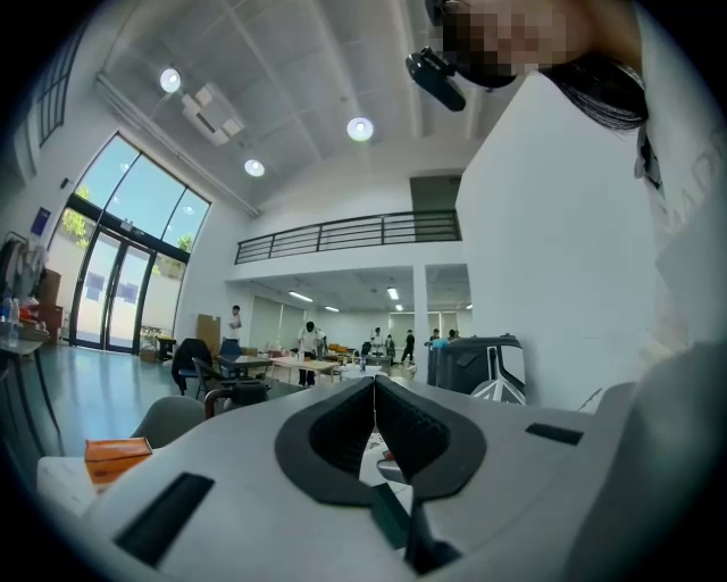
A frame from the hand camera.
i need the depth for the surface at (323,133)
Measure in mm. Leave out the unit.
3313
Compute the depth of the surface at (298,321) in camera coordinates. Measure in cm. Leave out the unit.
618.6
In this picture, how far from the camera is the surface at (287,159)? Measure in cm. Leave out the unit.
389.5
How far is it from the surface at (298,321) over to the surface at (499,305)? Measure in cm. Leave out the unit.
621.0
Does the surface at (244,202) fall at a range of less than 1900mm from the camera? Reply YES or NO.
NO
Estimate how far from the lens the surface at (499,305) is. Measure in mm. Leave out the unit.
1774
